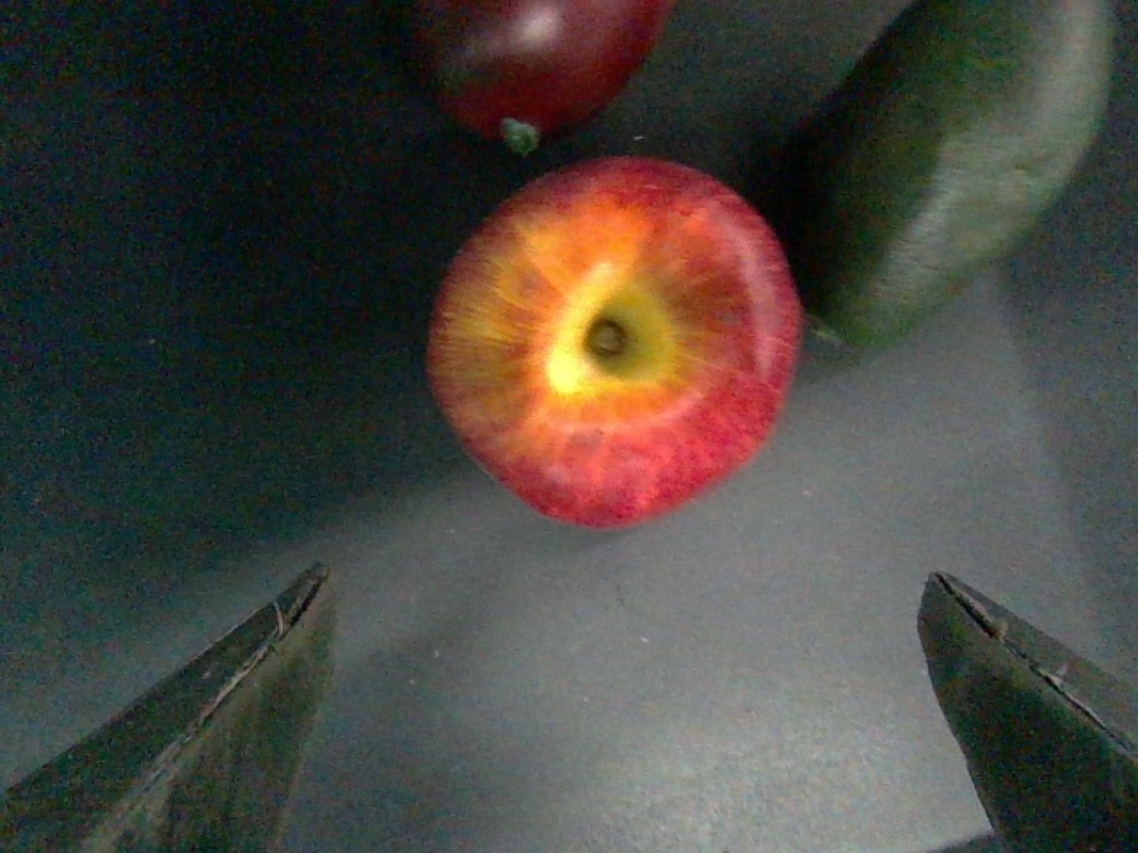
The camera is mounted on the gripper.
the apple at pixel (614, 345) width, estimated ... 2.7 inches
